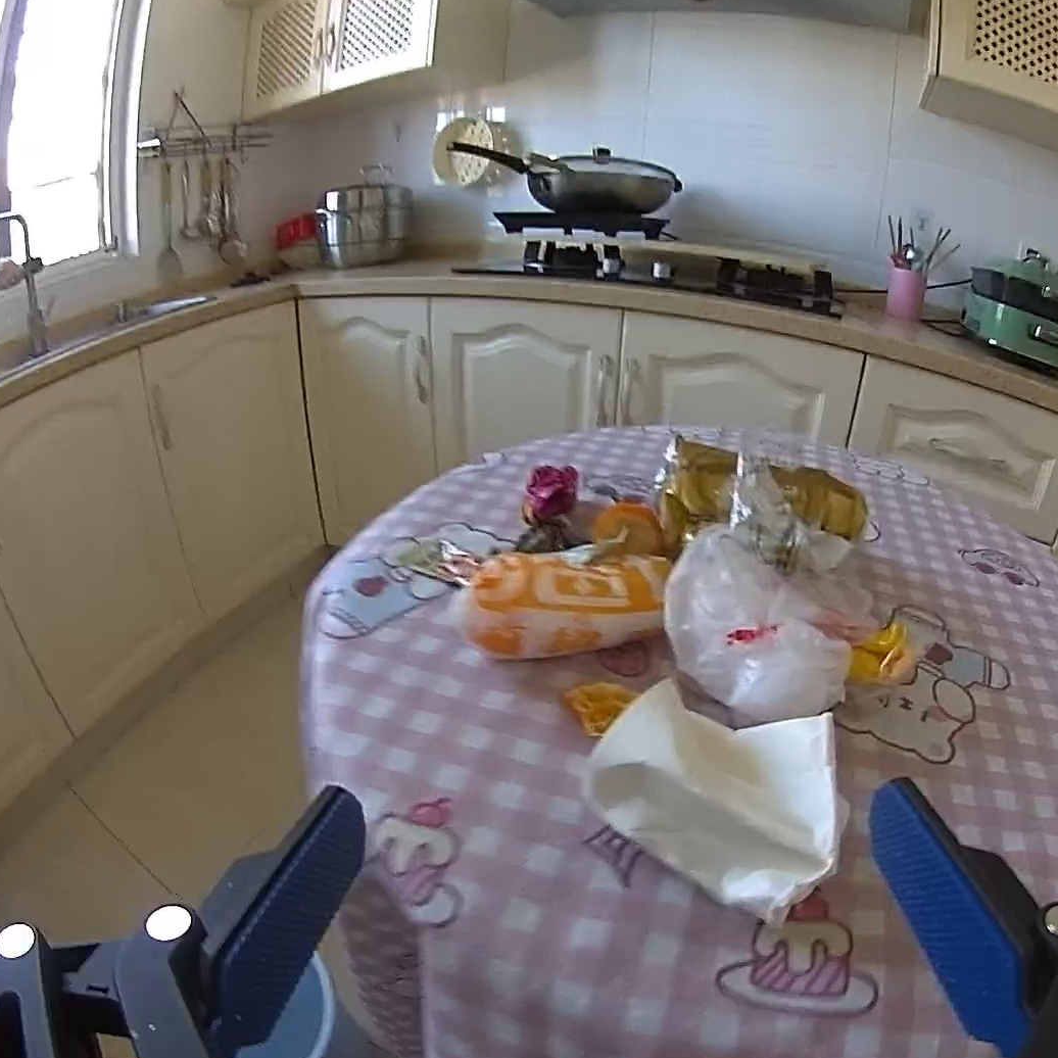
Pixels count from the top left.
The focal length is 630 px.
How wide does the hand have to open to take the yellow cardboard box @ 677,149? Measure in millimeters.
not in the image

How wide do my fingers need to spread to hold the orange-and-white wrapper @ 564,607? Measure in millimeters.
47

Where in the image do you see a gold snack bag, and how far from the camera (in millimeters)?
820,501, 352 mm

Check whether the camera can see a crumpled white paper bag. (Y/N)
Y

